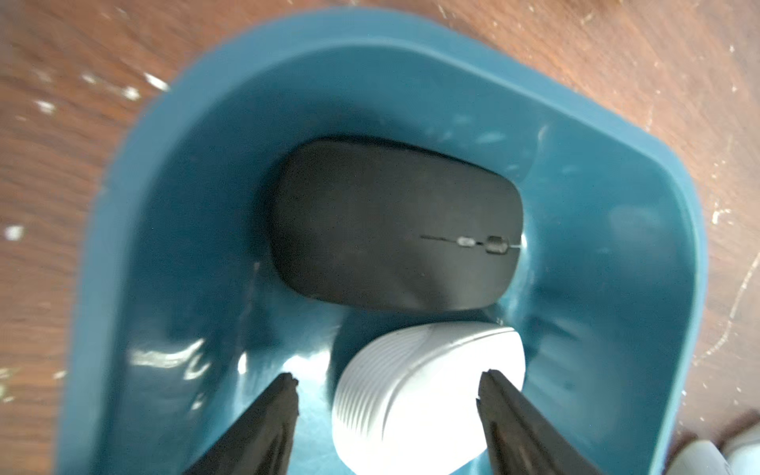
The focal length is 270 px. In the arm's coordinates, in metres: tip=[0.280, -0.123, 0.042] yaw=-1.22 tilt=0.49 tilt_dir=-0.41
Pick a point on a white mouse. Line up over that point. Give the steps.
White mouse: pixel (415, 395)
Spot straight below the gripper: (382, 385)
Error right in the picture ≈ 0.011 m
Error up in the picture ≈ -0.003 m
Picture right, in the arm's axes = (cos(yaw), sin(yaw)) = (cos(-1.22), sin(-1.22)) = (0.344, -0.939)
Picture up, in the arm's axes = (-sin(yaw), cos(yaw)) = (0.939, 0.344)
Move = error right × picture right + error up × picture up = 0.011 × (0.344, -0.939) + (-0.003) × (0.939, 0.344) = (0.001, -0.011) m
Target = tip + move = (0.280, -0.123) + (0.001, -0.011) = (0.281, -0.134) m
Length of the move = √(0.001² + (-0.011)²) = 0.011 m
Lined up already (within 0.02 m)? 0.011 < 0.02, so yes
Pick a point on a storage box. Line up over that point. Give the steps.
Storage box: pixel (616, 230)
Spot straight below the gripper: (382, 385)
Error right in the picture ≈ 0.087 m
Error up in the picture ≈ 0.050 m
Picture right, in the arm's axes = (cos(yaw), sin(yaw)) = (cos(-1.22), sin(-1.22)) = (0.344, -0.939)
Picture up, in the arm's axes = (-sin(yaw), cos(yaw)) = (0.939, 0.344)
Move = error right × picture right + error up × picture up = 0.087 × (0.344, -0.939) + 0.050 × (0.939, 0.344) = (0.077, -0.064) m
Target = tip + move = (0.280, -0.123) + (0.077, -0.064) = (0.357, -0.187) m
Length of the move = √(0.077² + (-0.064)²) = 0.100 m
Lined up already (within 0.02 m)? 0.100 ≥ 0.02, so no
